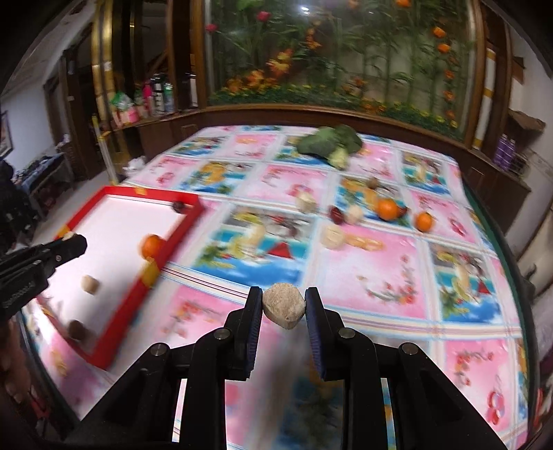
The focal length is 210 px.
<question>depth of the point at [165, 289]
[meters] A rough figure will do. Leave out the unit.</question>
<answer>0.21</answer>
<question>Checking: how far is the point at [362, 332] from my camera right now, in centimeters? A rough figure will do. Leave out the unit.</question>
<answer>17</answer>
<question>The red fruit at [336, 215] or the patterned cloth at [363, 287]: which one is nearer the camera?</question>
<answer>patterned cloth</answer>
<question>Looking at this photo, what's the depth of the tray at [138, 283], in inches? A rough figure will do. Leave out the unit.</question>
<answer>7</answer>
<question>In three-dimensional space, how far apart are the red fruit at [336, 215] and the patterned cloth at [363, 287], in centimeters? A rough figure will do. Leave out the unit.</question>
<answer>11</answer>
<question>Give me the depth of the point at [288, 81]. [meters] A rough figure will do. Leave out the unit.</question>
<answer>1.05</answer>
